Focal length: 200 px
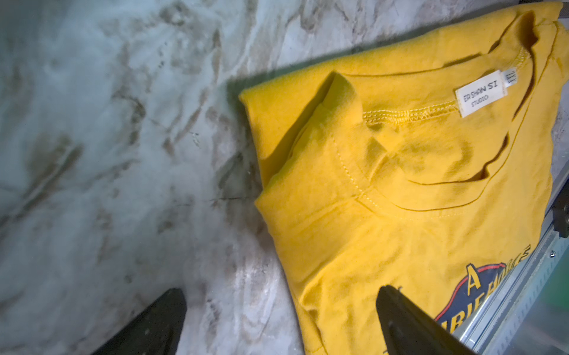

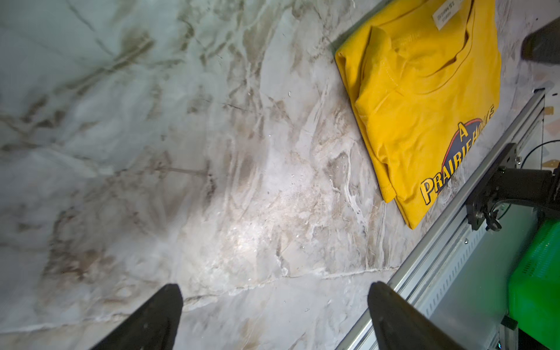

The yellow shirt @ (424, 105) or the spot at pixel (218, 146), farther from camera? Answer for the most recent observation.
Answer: the yellow shirt @ (424, 105)
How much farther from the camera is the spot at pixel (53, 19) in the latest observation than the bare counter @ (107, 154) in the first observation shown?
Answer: 23 mm
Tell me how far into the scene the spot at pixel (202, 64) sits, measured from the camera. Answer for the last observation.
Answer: 134 mm
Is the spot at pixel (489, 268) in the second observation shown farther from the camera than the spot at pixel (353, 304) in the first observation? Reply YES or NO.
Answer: YES
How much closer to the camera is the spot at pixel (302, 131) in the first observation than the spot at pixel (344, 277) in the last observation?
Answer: 128 mm
